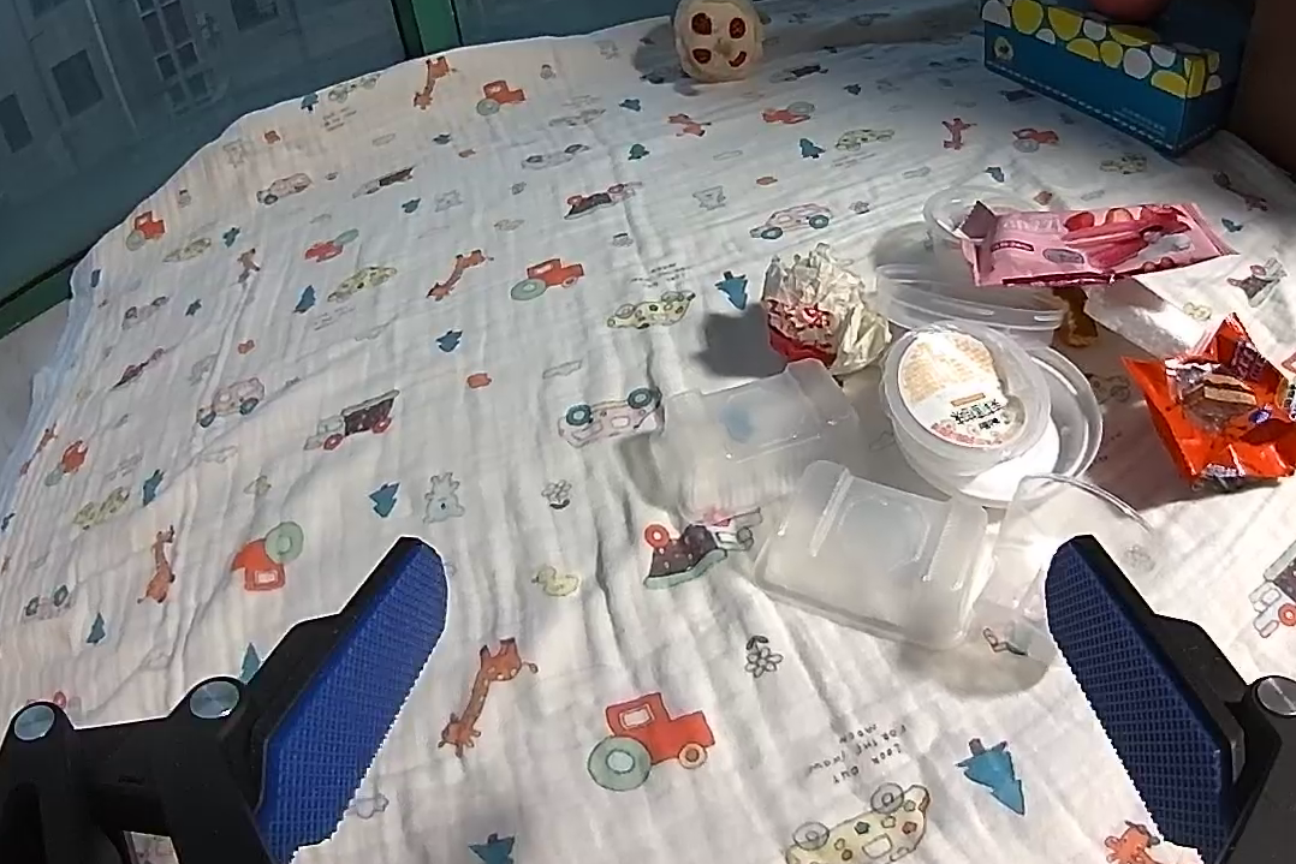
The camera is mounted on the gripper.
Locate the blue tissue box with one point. (1101, 59)
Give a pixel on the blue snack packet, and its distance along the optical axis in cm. No blue snack packet in this image.
